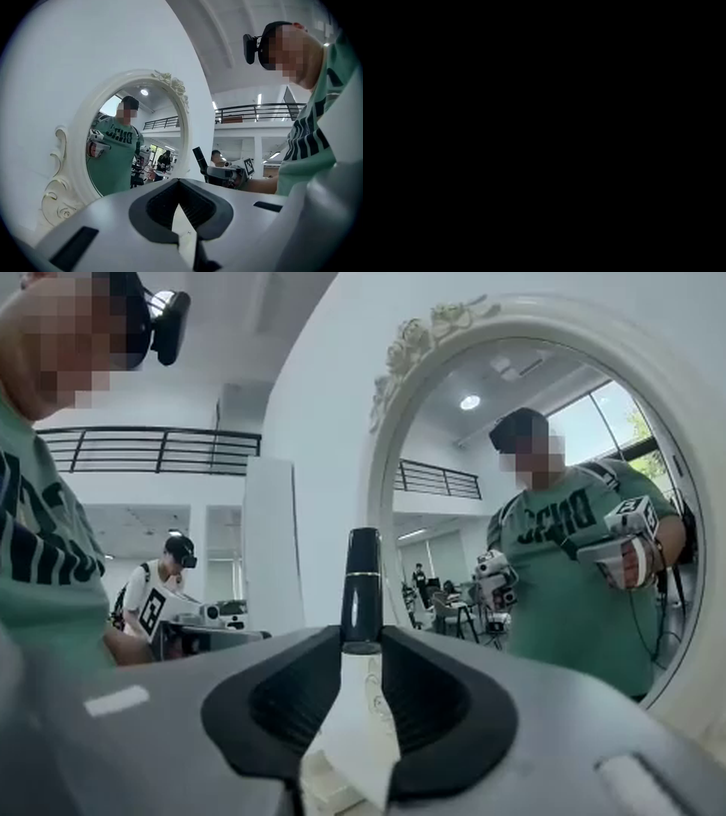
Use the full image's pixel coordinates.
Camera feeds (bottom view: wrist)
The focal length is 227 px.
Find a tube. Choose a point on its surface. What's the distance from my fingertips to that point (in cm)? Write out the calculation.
Where the fingertips would meet: pixel (347, 618), depth ≈ 10.7 cm
Tube: pixel (360, 580), depth ≈ 11.9 cm
Forward = object depth - fingertip depth = 11.9 - 10.7 = 1.2 cm
Right of the fingertips ≈ 0.6 cm
Down from the fingertips ≈ -1.6 cm
Straight-line distance = √(forward² + right² + down²) = √(1.2² + 0.6² + (-1.6)²) = 2.1 cm
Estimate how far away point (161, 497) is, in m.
2.495
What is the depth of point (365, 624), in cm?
10.7
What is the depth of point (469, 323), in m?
0.227
